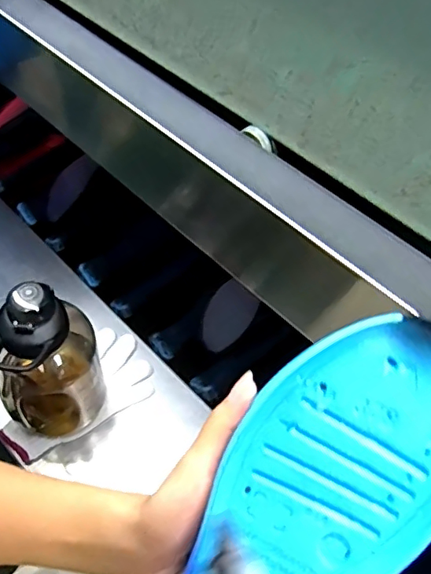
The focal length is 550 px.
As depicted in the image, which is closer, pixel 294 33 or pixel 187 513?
pixel 187 513

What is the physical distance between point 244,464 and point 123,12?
426mm

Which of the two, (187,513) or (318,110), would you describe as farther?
(318,110)

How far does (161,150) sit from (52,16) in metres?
0.818

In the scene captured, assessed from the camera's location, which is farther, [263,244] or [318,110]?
[263,244]

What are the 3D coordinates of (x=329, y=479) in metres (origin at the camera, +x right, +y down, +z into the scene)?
(0.053, 0.092, 0.260)

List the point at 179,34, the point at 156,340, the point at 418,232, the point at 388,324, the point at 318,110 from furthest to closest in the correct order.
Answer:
the point at 156,340 → the point at 179,34 → the point at 318,110 → the point at 418,232 → the point at 388,324

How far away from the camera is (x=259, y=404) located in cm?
26.3

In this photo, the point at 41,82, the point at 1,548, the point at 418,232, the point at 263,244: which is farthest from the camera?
the point at 41,82

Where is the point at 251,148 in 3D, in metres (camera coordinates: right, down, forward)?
(0.024, -0.099, 0.412)

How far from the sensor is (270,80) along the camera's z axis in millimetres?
460

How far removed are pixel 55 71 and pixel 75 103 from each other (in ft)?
0.272

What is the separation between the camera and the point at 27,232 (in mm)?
880

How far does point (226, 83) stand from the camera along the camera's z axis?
455 mm

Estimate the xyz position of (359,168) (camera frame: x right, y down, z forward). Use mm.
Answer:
(99, -81, 406)

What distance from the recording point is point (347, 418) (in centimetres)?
25.7

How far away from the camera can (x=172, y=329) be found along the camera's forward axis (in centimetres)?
81.6

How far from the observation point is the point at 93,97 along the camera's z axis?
46.62 inches

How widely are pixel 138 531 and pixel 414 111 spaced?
0.368 metres

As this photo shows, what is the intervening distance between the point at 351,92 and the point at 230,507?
0.338m

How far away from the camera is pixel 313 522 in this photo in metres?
0.260

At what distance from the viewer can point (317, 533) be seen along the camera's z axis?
25.9 centimetres
